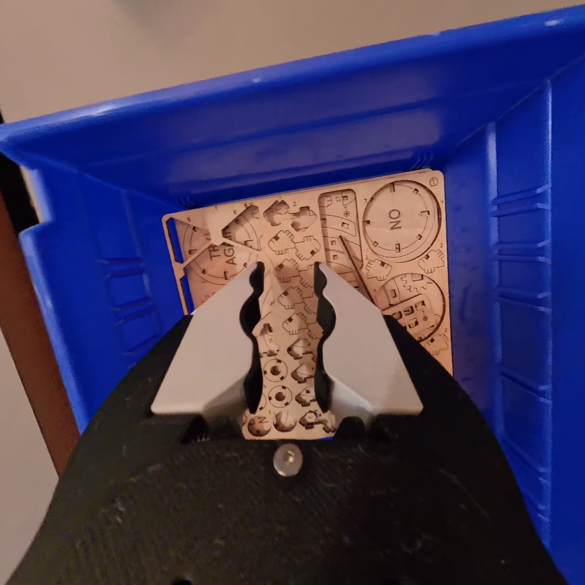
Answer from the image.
Operator: Which is at less depth: point (309, 145) or point (166, 139)?
Robot: That's point (166, 139).
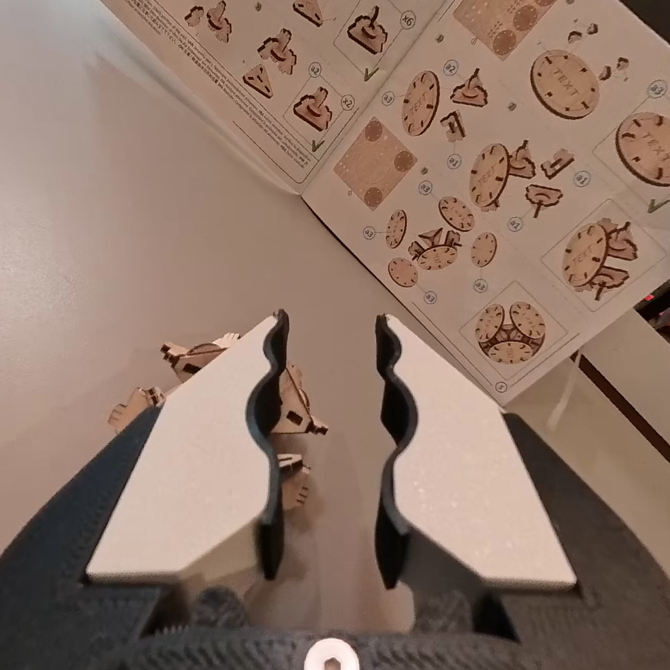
Operator: Which is at less depth: point (177, 518) or point (319, 49)?
Robot: That's point (177, 518).
